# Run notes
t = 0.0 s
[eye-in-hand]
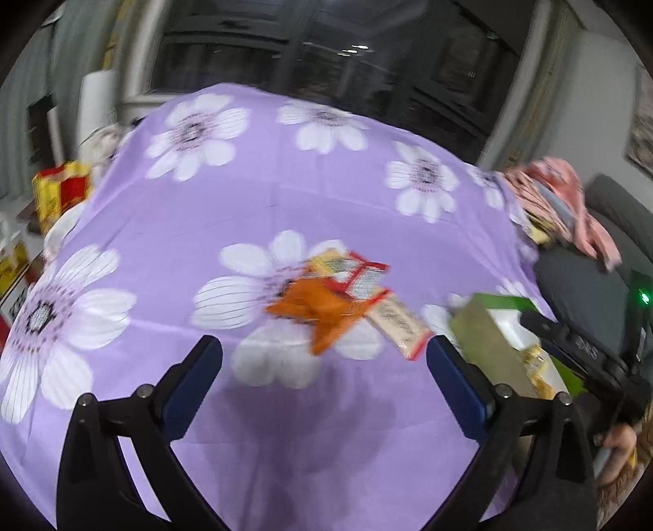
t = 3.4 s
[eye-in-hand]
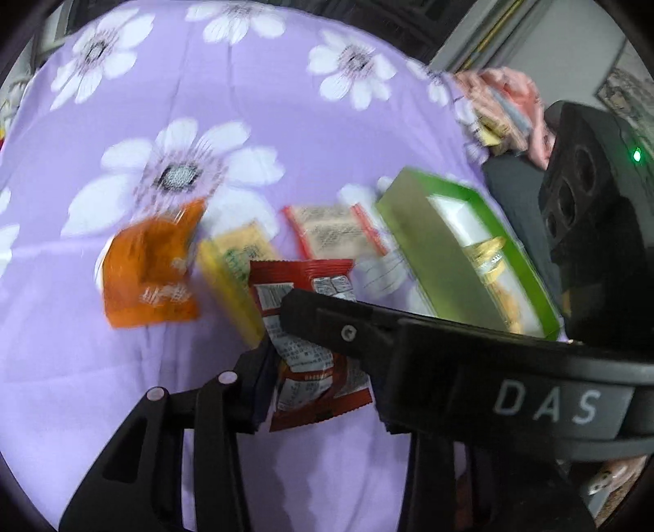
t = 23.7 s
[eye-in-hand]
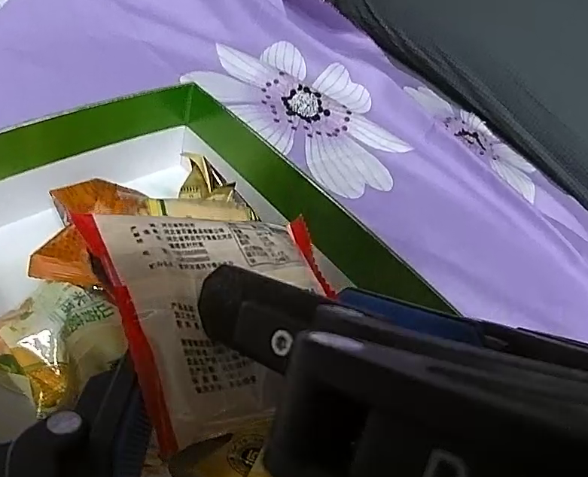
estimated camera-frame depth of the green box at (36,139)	22.1 centimetres
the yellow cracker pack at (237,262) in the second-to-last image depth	16.7 centimetres
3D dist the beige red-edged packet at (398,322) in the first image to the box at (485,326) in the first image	12.0 centimetres
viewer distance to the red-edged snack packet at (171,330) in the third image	10.2 centimetres
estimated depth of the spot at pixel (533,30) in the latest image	56.4 centimetres
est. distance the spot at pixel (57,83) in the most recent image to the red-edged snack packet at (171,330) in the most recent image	34.4 centimetres
